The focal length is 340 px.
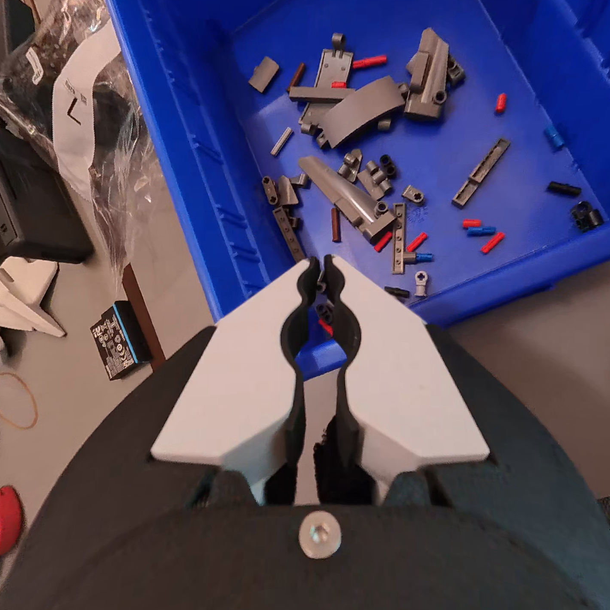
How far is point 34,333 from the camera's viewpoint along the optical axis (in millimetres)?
349

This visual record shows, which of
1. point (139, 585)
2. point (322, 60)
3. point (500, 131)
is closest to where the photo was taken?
point (139, 585)

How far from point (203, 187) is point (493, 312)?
0.188 meters

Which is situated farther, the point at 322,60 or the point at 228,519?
the point at 322,60

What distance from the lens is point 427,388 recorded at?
76 millimetres

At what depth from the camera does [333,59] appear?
24.2 centimetres

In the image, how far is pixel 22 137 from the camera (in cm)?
32.8

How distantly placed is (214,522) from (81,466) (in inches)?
1.17

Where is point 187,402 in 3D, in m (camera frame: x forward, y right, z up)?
(0.075, -0.025, -0.020)

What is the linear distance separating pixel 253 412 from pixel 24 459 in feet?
1.308

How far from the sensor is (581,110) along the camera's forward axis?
0.559 feet

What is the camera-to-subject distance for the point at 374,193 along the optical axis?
233 millimetres

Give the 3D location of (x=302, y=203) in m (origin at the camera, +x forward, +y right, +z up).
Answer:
(0.254, -0.001, 0.076)

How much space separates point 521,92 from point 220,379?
0.811 feet

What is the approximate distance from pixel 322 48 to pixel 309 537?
0.993 feet

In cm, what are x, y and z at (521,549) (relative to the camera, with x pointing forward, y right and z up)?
(4.7, 3.0, -3.4)

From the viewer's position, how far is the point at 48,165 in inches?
13.08

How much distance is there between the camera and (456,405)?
0.235ft

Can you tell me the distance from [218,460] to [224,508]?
12 millimetres

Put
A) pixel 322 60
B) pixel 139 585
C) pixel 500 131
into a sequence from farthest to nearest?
pixel 322 60, pixel 500 131, pixel 139 585

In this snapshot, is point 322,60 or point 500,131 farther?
point 322,60

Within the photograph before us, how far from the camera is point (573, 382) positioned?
0.193 metres
